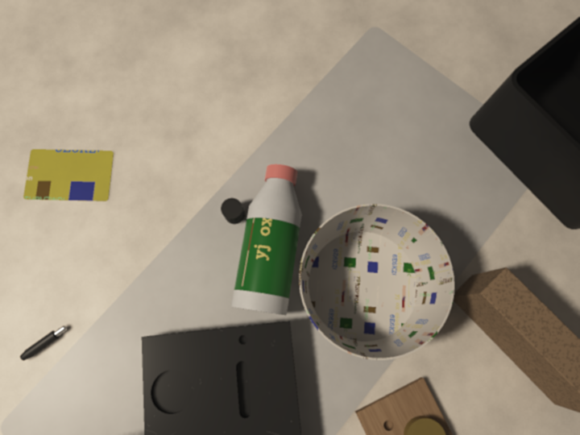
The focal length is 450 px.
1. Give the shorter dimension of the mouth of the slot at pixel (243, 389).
0.4 inches
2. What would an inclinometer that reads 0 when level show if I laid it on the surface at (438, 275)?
84 deg
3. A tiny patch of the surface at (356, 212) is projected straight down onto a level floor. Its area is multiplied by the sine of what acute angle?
4 deg
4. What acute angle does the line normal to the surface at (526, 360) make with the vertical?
90 deg
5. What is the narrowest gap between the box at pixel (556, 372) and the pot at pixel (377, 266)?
0.9 inches
